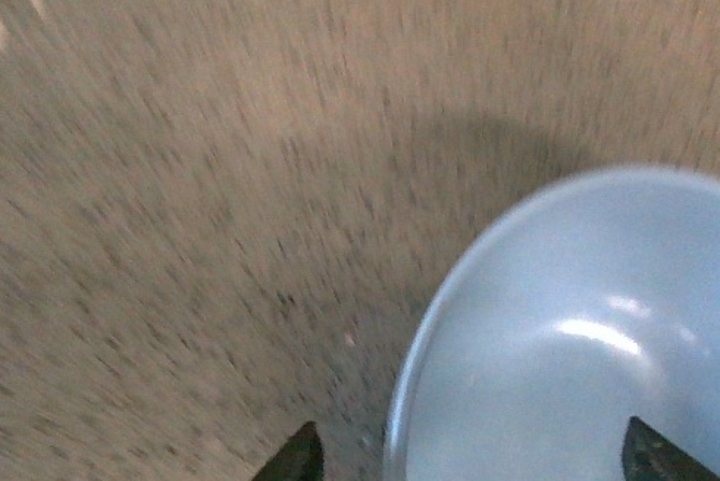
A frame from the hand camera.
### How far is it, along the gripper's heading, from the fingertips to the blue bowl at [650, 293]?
about 3.3 inches

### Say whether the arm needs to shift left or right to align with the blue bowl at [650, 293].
right

